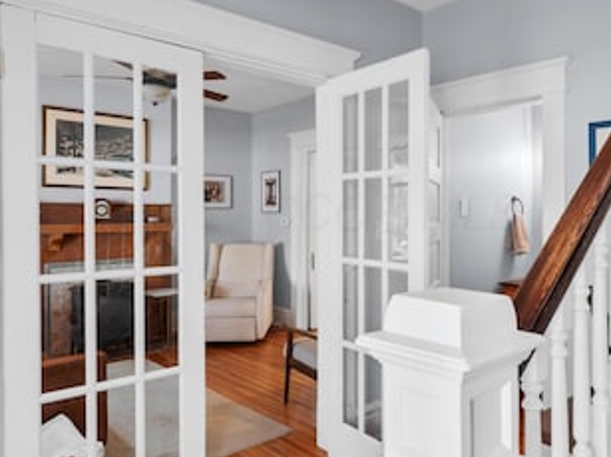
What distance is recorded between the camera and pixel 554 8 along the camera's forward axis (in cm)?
244

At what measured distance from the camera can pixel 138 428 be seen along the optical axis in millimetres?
2199

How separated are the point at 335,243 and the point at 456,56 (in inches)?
56.2

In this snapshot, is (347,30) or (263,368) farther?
(263,368)

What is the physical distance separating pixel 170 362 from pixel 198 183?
75 centimetres

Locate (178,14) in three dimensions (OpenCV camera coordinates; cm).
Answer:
(-50, -89, 220)

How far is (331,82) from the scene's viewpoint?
100 inches

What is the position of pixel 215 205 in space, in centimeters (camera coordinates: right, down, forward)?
(-95, -27, 608)

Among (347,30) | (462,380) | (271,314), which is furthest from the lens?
(271,314)

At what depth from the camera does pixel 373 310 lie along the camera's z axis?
8.09ft

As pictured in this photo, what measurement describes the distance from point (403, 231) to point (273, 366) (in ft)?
8.16

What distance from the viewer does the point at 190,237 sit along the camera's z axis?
225 centimetres

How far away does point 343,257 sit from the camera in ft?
8.33

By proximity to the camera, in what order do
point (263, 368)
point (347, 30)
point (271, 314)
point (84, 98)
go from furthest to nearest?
point (271, 314) → point (263, 368) → point (347, 30) → point (84, 98)

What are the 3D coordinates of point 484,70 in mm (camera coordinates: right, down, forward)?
(1068, -933, 2800)

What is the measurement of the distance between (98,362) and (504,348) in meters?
1.79

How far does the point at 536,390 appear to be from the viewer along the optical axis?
831mm

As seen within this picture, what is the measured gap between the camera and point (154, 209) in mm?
2214

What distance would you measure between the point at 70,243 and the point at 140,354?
1.69 ft

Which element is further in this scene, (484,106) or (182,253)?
(484,106)

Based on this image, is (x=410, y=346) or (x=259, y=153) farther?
(x=259, y=153)

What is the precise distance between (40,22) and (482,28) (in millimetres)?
2179

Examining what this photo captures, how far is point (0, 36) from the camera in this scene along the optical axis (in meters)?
1.89
